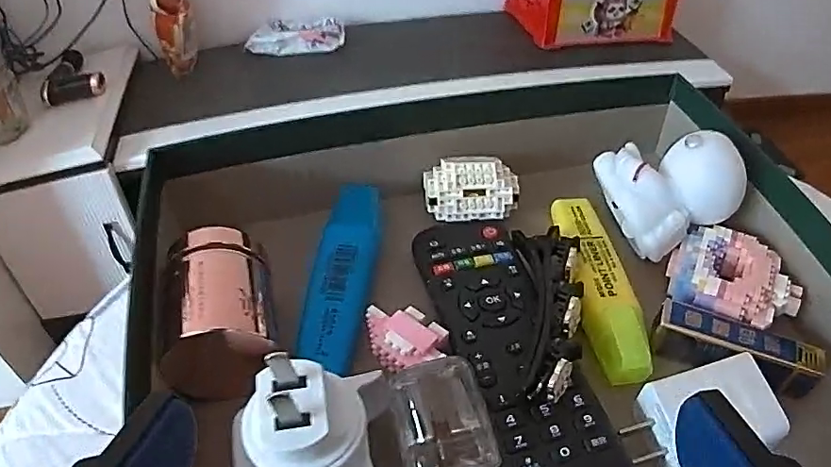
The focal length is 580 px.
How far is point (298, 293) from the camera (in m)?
0.247
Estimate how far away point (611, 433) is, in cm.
18.6
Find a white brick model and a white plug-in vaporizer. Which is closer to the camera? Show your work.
White brick model: at (473, 186), depth ≈ 26.6 cm
White plug-in vaporizer: at (304, 458), depth ≈ 14.9 cm
Depths: 14.9 < 26.6
Closer to the camera: white plug-in vaporizer
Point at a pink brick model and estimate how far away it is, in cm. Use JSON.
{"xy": [732, 271], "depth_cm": 23.2}
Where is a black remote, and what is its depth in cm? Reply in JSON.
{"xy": [520, 359], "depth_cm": 21.0}
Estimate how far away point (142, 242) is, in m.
0.200
